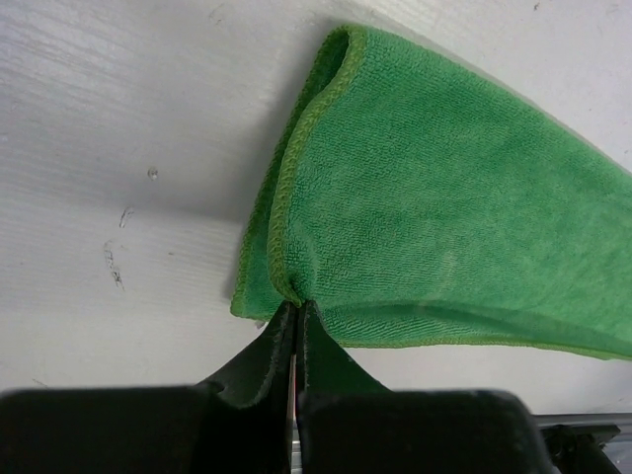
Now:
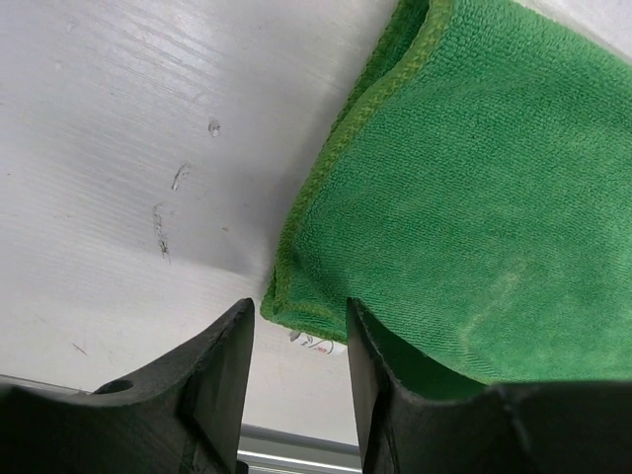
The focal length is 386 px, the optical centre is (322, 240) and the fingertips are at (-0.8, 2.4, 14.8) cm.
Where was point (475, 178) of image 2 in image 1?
[398, 171]
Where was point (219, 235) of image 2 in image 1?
[167, 259]
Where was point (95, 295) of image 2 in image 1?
[52, 330]
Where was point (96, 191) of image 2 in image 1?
[47, 238]
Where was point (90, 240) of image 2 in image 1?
[44, 282]
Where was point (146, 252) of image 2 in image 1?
[100, 284]
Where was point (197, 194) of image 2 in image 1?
[143, 228]
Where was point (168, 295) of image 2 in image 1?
[124, 318]
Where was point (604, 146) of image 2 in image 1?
[483, 137]
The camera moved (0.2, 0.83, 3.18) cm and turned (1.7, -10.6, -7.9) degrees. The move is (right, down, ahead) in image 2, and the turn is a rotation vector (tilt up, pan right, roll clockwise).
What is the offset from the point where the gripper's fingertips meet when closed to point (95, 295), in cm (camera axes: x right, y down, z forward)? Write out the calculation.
Same point in image 1: (52, 330)
Lens distortion: small
With the camera's turn undone = (52, 330) rotated by (-1.7, 10.6, 7.9) degrees = (137, 302)
Shift in x = 137 − 95 = 42 px
Pixels from centre = 137 − 322 = -185 px
Depth = (focal length × move right − pixels from centre × move ahead) ÷ shift = (386 × 0.2 − (-185) × 3.18) ÷ 42 = (77.2 − (-588.3)) ÷ 42 = 665.5 ÷ 42 = 15.8 cm
Right of the camera = (x − centre x) × depth ÷ focal length = (95 − 322) × 15.8 ÷ 386 = -9.3 cm
Down from the camera = (y − centre y) × depth ÷ focal length = (295 − 240) × 15.8 ÷ 386 = 2.3 cm
From the fingertips = (right, down, depth) − fingertips = (-9.3, 2.3, 15.8) − (-0.8, 2.4, 14.8) = (-8.5, -0.1, 1.0) cm
Would closing now pinch that exact spot? no
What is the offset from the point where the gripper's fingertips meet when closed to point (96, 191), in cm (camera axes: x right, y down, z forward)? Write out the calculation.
Same point in image 1: (47, 238)
Lens distortion: small
With the camera's turn undone = (47, 238) rotated by (-1.7, 10.6, 7.9) degrees = (145, 220)
Shift in x = 145 − 96 = 49 px
Pixels from centre = 145 − 322 = -177 px
Depth = (focal length × move right − pixels from centre × move ahead) ÷ shift = (386 × 0.2 − (-177) × 3.18) ÷ 49 = (77.2 − (-562.86)) ÷ 49 = 640.06 ÷ 49 = 13.1 cm
Right of the camera = (x − centre x) × depth ÷ focal length = (96 − 322) × 13.1 ÷ 386 = -7.7 cm
Down from the camera = (y − centre y) × depth ÷ focal length = (191 − 240) × 13.1 ÷ 386 = -1.7 cm
From the fingertips = (right, down, depth) − fingertips = (-7.7, -1.7, 13.1) − (-0.8, 2.4, 14.8) = (-6.9, -4.1, -1.7) cm
Would closing now pinch that exact spot? no
